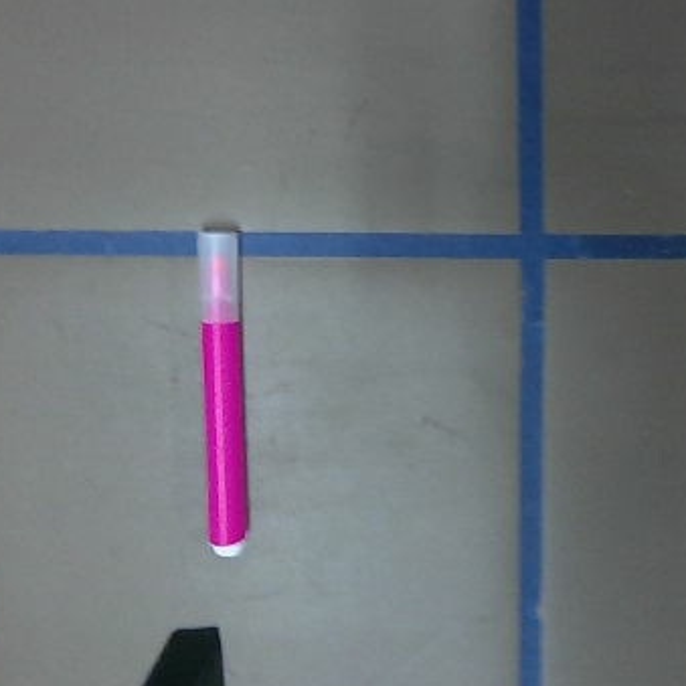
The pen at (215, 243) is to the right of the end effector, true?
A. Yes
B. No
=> B
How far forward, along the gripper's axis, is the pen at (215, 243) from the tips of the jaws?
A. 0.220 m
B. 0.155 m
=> A
